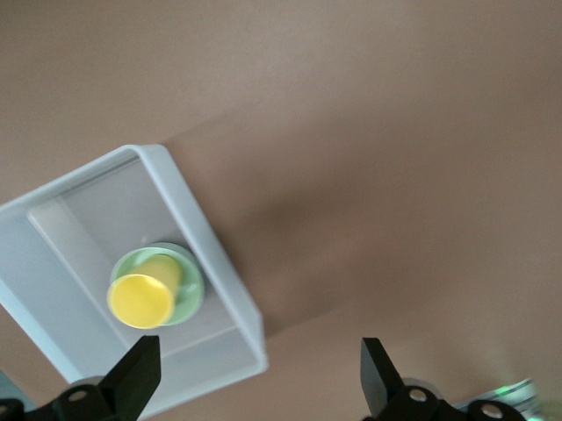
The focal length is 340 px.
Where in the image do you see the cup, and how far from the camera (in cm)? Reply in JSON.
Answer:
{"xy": [144, 295], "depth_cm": 39.4}

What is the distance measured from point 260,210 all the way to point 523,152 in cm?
37.1

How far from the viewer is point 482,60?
42.0 centimetres

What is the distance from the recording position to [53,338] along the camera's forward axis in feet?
1.47

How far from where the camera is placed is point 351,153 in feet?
1.49

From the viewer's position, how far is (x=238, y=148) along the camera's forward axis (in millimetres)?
449

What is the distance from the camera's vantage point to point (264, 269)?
1.682ft

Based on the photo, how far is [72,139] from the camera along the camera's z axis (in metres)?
0.44

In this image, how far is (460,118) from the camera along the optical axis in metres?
0.44

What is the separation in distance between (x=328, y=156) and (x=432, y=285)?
26.7cm

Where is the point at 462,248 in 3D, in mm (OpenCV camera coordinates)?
(269, 52, 510)

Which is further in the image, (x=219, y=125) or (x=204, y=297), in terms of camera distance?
(x=204, y=297)

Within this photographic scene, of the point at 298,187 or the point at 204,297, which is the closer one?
the point at 298,187

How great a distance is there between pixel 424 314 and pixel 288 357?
0.23 m

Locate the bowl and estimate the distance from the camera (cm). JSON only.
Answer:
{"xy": [190, 284], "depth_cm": 47.9}

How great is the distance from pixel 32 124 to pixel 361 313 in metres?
0.54

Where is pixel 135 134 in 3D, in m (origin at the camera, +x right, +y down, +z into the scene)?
(-0.192, -0.103, 0.438)

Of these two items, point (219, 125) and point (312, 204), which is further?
point (312, 204)

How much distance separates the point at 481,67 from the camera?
0.42 meters
